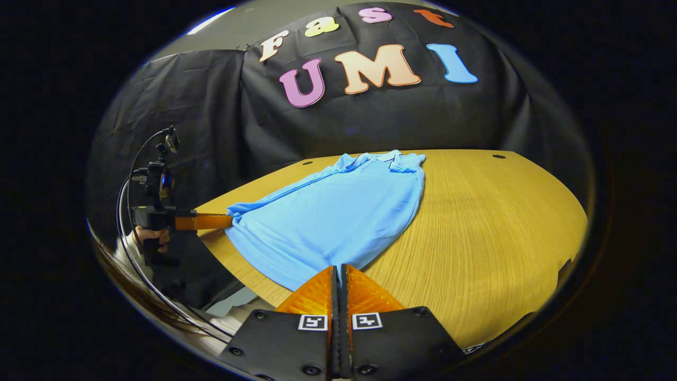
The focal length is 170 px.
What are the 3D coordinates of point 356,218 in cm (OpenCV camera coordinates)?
(2.6, 3.6, 23.2)

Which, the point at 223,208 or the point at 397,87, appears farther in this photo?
the point at 397,87

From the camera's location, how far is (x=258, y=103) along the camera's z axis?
0.851 meters

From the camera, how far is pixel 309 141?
0.889 m

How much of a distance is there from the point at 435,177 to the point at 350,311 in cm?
34.4

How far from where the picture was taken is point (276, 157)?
1.006 m

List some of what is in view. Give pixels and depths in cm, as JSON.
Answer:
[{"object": "polo shirt", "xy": [338, 211], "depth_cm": 26.0}]

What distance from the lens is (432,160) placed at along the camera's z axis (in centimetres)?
46.3

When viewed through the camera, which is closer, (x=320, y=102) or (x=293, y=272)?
(x=293, y=272)

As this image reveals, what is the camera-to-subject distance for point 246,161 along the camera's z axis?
1002 mm

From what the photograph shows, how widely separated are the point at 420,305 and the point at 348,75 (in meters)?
0.913

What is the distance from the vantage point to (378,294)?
8.9 centimetres

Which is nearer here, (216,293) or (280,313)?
(280,313)

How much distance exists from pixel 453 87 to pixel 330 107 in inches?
23.83

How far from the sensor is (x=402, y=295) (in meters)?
0.104

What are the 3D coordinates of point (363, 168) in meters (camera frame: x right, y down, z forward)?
(0.075, -0.091, 0.491)

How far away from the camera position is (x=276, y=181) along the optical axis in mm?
562

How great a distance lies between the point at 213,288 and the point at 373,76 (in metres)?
1.612
